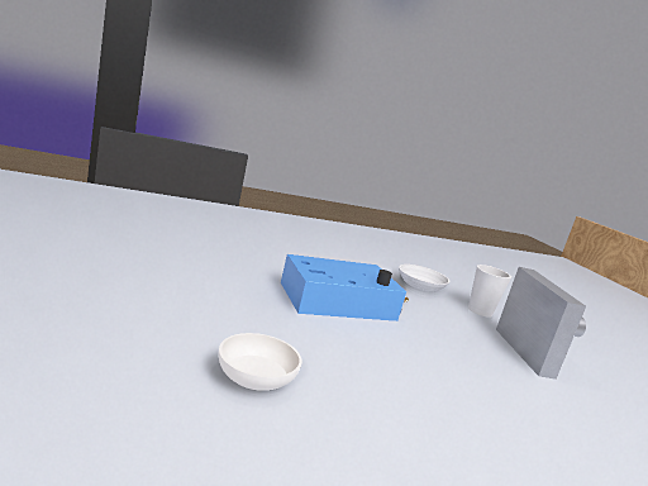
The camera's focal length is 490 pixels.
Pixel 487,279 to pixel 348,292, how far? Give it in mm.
287 millimetres
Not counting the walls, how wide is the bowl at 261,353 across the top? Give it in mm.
83 millimetres
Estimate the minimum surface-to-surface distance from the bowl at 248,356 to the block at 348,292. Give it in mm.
144 millimetres
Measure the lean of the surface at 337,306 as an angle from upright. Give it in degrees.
0 deg
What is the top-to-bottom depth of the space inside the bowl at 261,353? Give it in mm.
21 millimetres
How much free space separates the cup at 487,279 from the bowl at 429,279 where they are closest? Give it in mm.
45 millimetres
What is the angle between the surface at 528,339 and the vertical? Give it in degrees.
0 deg
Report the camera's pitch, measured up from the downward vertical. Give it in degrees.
75 deg
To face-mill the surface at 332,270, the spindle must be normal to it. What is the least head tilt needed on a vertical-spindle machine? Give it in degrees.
0 deg
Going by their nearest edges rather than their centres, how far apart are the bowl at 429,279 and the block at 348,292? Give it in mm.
91 millimetres
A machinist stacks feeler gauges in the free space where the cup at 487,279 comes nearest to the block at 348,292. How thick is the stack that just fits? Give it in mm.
180 millimetres
